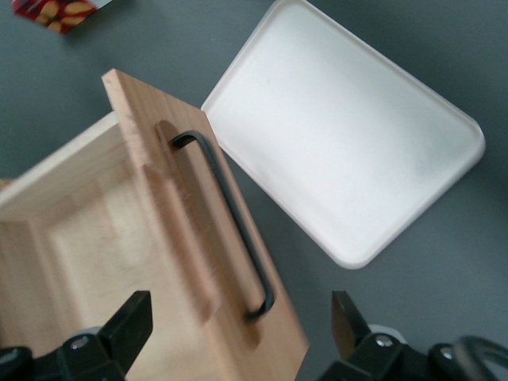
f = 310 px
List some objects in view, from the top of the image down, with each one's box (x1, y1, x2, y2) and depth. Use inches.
white plastic tray: [202, 0, 484, 268]; 18.3 in
wooden drawer: [0, 70, 307, 381]; 14.0 in

